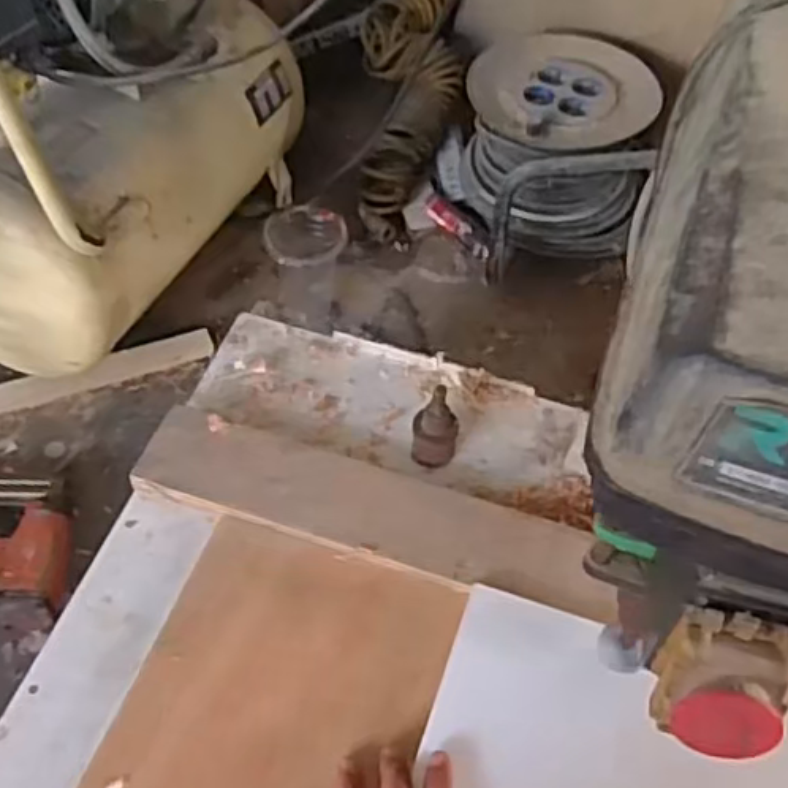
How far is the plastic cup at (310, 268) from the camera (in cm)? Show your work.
Edge pixels: (308, 203), (308, 330)
Real size ≈ 14.9 cm
Size in the image = 330 − 203 = 127 px
Focal length ≈ 930 px
Depth = focal length × real size / size in the image = 930 × 14.9 / 127 = 109.1 cm
